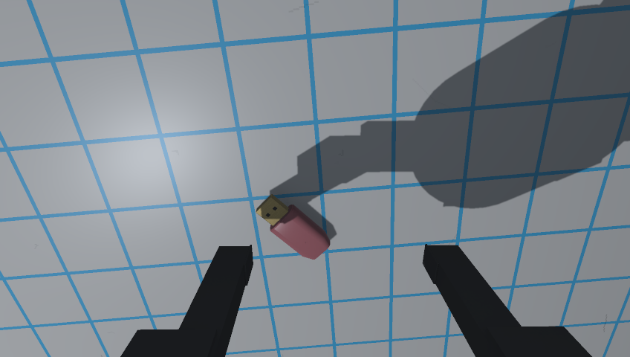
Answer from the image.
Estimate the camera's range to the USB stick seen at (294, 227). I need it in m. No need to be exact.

0.16 m

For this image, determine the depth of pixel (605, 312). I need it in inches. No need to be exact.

8 in

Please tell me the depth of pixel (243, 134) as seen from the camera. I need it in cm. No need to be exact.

15 cm

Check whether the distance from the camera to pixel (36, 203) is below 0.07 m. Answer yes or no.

no

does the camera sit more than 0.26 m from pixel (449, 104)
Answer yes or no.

no

